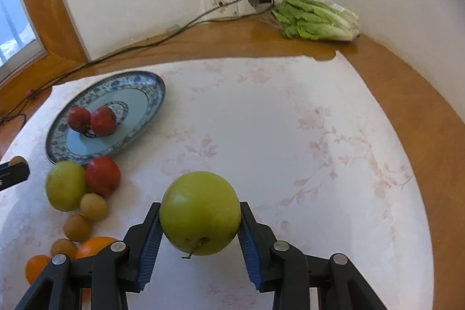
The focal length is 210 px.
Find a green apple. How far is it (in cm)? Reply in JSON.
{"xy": [199, 210], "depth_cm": 9.1}
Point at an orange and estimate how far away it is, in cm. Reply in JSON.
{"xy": [90, 247], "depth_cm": 11.6}
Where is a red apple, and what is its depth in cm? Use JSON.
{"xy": [103, 177], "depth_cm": 15.6}
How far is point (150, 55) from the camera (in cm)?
37.5
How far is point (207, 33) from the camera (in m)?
0.40
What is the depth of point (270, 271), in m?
0.07
